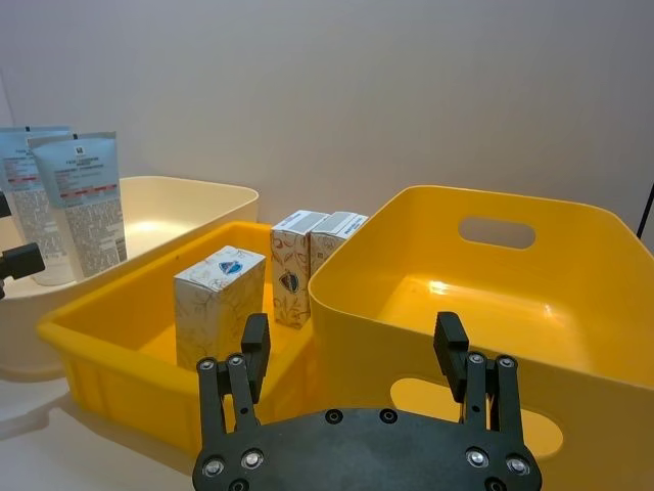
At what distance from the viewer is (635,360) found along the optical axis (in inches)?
10.61

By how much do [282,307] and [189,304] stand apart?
0.129 meters

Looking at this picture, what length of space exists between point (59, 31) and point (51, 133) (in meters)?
0.323

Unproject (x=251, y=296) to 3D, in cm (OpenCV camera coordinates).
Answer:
(-5.7, 3.7, 29.7)

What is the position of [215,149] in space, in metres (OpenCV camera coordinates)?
(-0.167, -0.140, 0.587)

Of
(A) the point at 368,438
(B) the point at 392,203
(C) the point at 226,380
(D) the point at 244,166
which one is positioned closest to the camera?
(A) the point at 368,438

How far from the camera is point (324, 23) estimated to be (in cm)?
46.3

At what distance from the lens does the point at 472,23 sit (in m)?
0.406

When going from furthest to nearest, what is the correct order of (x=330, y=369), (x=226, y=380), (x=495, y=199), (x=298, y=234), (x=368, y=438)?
(x=495, y=199), (x=298, y=234), (x=330, y=369), (x=226, y=380), (x=368, y=438)

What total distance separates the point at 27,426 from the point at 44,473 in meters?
0.050

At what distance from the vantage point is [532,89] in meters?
0.407

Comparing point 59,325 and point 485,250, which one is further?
point 485,250

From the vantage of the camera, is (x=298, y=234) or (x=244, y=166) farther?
(x=244, y=166)

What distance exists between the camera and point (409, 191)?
441mm

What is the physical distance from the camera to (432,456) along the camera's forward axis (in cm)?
10.5

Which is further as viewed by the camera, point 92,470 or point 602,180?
point 602,180

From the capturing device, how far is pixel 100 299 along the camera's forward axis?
1.007 ft

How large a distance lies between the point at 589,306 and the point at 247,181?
44.4 cm

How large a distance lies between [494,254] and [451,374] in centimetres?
32.0

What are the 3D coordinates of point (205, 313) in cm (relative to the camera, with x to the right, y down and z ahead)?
(-8.0, 4.4, 26.2)

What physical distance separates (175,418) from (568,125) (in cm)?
43.8

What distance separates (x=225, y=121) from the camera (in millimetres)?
563

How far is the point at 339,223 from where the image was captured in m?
0.363
